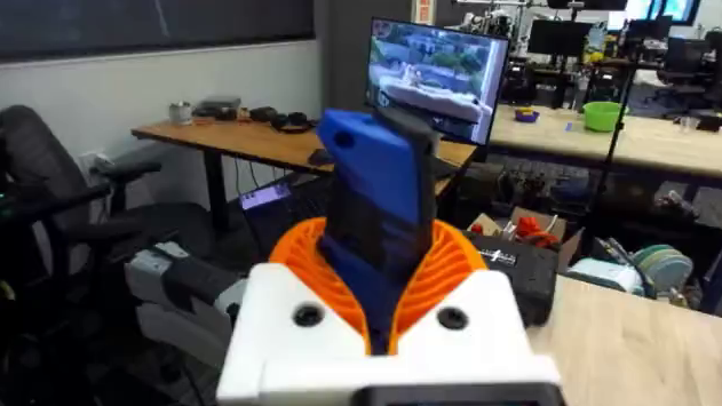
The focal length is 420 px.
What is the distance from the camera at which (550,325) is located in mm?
705

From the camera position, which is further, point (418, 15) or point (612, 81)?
point (418, 15)

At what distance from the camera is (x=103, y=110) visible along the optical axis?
82.97 inches

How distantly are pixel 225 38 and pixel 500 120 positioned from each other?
5.857 feet

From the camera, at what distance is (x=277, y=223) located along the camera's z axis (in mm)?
1046

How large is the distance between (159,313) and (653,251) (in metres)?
1.045

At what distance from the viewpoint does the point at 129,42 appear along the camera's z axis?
2.177 metres

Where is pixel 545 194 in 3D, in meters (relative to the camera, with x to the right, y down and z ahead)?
(1.203, -0.053, 2.715)

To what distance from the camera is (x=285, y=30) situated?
3110mm

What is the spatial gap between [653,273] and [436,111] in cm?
87.3

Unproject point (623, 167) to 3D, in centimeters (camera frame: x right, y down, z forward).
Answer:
(116.6, -15.8, 184.2)

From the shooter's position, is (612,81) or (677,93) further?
(677,93)

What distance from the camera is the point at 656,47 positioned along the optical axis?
19.513 feet

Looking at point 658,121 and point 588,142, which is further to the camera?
point 658,121

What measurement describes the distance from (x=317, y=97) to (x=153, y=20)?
1514 millimetres

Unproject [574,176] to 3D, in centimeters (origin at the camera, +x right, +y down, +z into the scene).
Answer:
(156.7, -19.3, 304.1)

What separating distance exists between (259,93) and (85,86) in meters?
1.158

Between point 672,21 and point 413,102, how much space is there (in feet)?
20.532

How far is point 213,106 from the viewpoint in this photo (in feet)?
7.777

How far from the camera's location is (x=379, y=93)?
5.728 ft

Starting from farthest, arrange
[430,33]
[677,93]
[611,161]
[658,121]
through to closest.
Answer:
[677,93] → [658,121] → [611,161] → [430,33]

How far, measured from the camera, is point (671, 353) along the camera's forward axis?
651 millimetres

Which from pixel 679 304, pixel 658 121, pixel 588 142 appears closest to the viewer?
pixel 679 304
